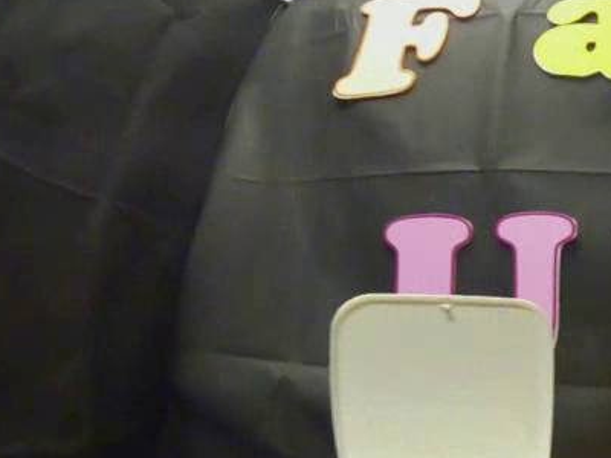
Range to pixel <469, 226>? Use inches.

Somewhere near 27.9 inches.

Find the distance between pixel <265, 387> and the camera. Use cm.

Close to 79.9 centimetres.

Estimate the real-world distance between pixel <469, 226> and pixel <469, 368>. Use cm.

Close to 39.9 centimetres.

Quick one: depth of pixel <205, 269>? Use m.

The camera is 0.892 metres from pixel <205, 269>.

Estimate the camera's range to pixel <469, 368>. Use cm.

35.4 centimetres or so.

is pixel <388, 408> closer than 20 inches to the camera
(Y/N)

Y

